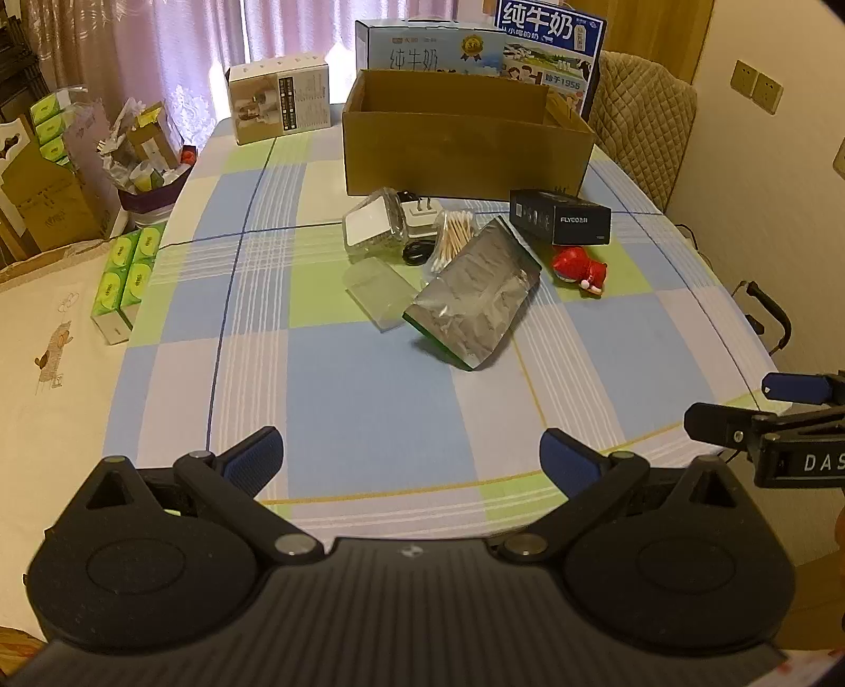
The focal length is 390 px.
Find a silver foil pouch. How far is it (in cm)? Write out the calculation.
Location: (470, 304)
Edge pixels: (448, 264), (510, 324)
Size in the image = √((510 − 448)² + (324 − 264)²) = 86 px
Physical size ≈ 7.8 cm
Depth = focal length × physical size / size in the image = 390 × 7.8 / 86 = 35.4 cm
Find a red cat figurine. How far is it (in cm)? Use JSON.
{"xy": [573, 266], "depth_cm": 40.1}
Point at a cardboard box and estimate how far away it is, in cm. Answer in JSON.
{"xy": [421, 132], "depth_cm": 43.4}
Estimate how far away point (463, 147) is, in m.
0.450
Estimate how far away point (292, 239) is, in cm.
45.4
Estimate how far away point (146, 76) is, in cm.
105.9
